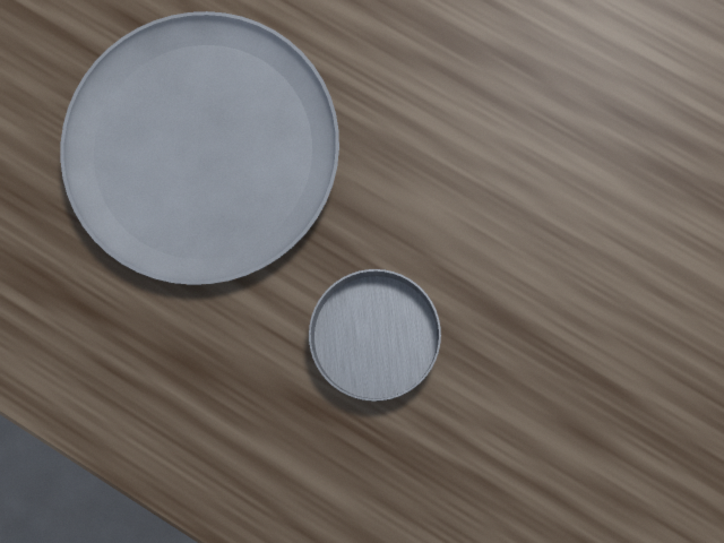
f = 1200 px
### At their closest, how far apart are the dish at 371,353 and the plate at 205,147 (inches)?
1.2

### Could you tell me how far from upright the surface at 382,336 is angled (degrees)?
90

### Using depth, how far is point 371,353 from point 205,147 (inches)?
5.6

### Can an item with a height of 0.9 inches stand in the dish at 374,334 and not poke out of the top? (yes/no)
No.

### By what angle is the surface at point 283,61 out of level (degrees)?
24

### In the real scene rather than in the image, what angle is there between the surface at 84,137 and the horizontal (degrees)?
23

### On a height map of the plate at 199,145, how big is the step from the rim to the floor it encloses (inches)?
0.4

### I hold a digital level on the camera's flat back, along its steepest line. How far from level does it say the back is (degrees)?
9

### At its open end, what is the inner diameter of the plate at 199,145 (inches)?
5.7

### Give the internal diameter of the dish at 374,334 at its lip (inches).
2.6

